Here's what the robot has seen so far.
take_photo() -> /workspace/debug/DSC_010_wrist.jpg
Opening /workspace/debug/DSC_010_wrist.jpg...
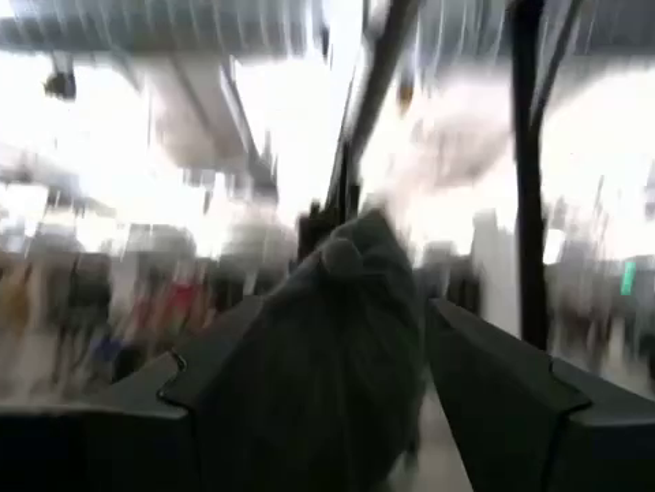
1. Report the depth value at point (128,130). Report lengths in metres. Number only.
3.89
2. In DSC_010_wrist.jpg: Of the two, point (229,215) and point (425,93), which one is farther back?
point (229,215)
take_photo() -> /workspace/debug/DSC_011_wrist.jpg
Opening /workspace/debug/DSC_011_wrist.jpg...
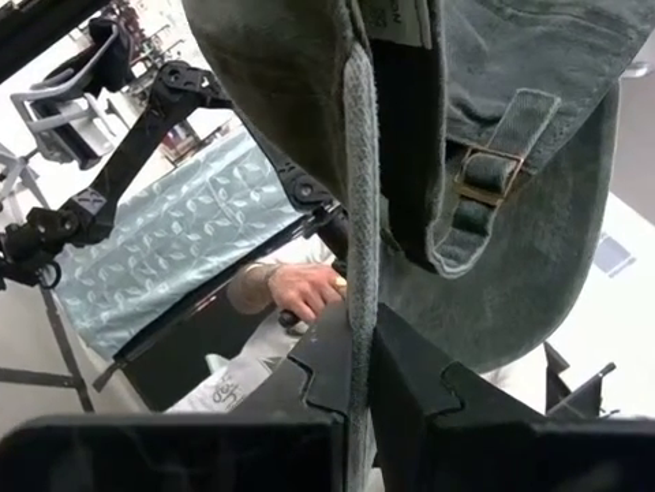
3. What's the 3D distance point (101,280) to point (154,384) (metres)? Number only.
0.64
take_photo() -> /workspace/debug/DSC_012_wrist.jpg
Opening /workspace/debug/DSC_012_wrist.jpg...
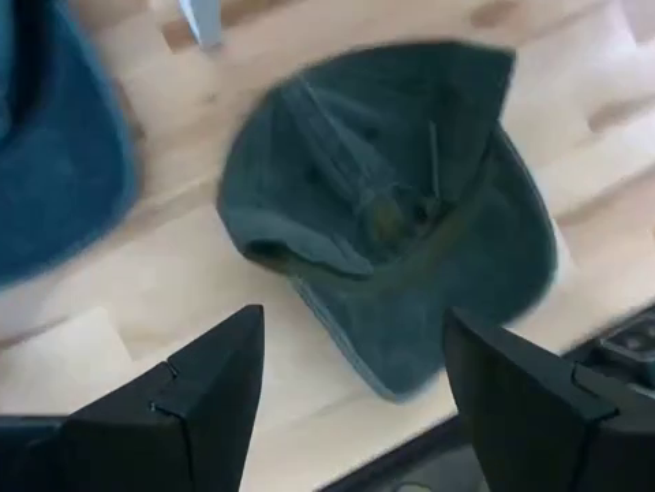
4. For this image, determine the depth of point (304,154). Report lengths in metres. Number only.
0.29
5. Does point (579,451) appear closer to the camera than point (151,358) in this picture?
Yes
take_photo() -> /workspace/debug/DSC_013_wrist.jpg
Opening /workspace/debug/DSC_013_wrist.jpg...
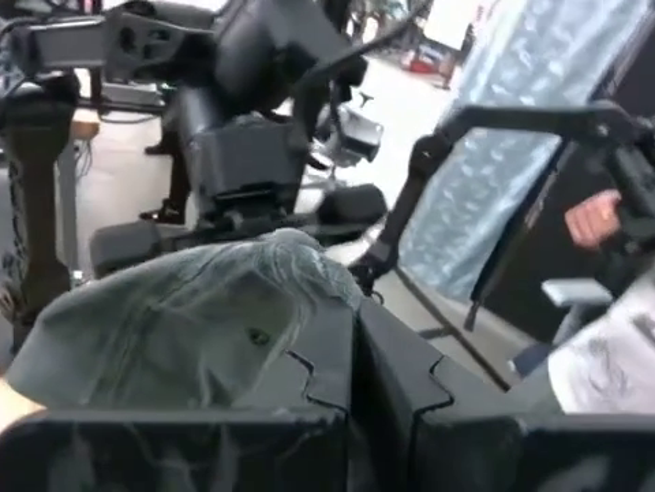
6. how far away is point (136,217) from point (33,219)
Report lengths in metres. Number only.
2.03
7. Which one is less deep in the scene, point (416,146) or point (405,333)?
point (405,333)
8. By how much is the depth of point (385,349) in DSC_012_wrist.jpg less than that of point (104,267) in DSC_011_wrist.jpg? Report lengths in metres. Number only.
2.12
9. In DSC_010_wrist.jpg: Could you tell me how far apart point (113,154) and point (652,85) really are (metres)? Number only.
4.31
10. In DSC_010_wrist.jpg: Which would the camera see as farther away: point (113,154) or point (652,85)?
point (113,154)
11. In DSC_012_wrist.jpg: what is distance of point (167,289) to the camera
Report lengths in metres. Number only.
0.29
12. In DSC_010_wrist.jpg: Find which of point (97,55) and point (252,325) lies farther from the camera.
point (97,55)
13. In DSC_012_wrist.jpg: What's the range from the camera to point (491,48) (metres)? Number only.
0.27
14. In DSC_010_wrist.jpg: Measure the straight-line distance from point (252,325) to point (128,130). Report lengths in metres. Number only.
4.32
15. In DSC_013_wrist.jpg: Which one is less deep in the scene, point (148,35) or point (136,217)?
point (148,35)
